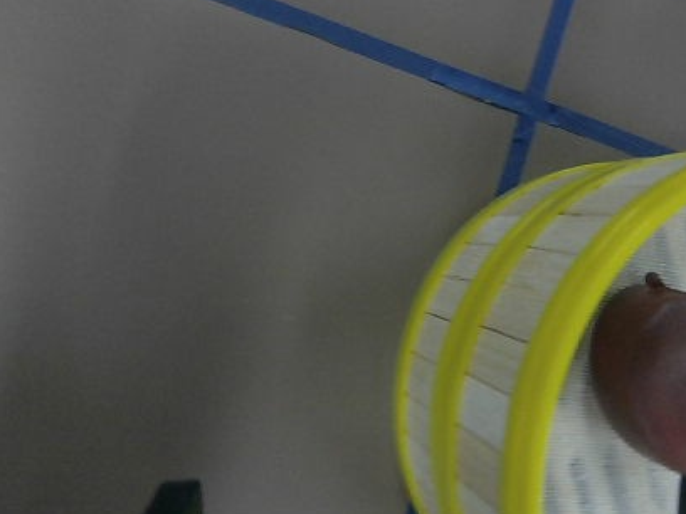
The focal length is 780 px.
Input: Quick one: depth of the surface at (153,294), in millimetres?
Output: 330 millimetres
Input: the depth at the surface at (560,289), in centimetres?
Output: 24.1 centimetres
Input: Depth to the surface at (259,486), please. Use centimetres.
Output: 34.4 centimetres
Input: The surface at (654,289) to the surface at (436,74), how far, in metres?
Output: 0.146 metres
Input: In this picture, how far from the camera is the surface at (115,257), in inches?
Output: 12.8 inches
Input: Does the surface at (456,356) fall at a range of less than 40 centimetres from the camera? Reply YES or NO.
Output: YES
